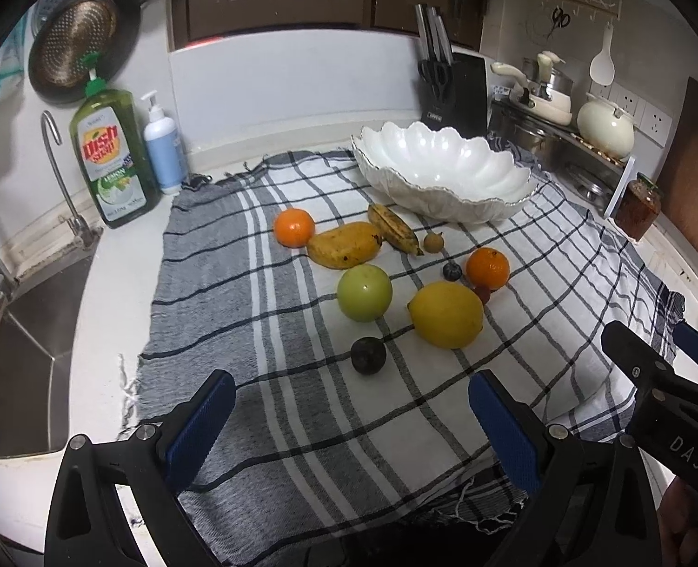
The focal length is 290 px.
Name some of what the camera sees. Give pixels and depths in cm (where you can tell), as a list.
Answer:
- small round tan fruit (433, 242): 31.0 cm
- oblong yellow mango (345, 249): 27.6 cm
- large oval lemon (446, 315): 20.7 cm
- dimpled orange (294, 227): 29.8 cm
- white pump bottle (162, 149): 35.2 cm
- green dish soap bottle (111, 159)

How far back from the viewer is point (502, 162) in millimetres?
419

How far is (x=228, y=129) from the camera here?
17.70 inches

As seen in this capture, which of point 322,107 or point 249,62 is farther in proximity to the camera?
point 322,107

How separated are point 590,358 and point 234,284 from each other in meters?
0.395

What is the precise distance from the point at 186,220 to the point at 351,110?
0.405 meters

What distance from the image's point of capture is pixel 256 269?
0.294m

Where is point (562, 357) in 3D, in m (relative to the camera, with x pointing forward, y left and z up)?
(0.226, -0.219, -0.074)

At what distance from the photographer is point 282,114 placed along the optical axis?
1.569 feet

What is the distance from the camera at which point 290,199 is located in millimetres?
389

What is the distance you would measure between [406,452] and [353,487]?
4.6cm

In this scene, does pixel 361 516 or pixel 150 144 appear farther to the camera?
pixel 150 144

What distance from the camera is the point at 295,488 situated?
0.156m

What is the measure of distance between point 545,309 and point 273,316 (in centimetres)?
29.1

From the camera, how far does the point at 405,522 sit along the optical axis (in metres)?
0.216

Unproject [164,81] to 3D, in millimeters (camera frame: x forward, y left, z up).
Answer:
(320, 315, 348)

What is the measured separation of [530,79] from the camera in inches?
18.01

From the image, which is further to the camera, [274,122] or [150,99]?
[274,122]
